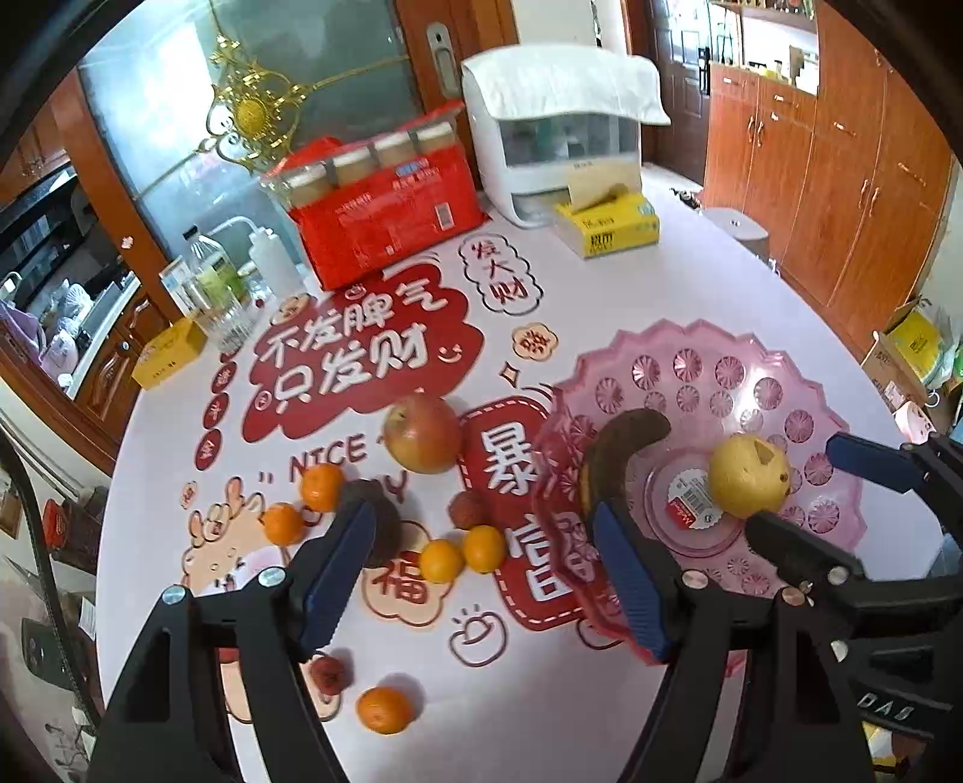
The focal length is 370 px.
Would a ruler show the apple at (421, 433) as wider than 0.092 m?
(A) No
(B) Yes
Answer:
(A)
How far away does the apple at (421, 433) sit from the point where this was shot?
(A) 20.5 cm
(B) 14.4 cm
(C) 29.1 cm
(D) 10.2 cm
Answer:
(C)
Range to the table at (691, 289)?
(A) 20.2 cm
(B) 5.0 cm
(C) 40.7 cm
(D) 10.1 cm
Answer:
(C)
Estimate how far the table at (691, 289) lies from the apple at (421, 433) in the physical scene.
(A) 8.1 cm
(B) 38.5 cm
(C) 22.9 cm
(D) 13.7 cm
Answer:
(B)
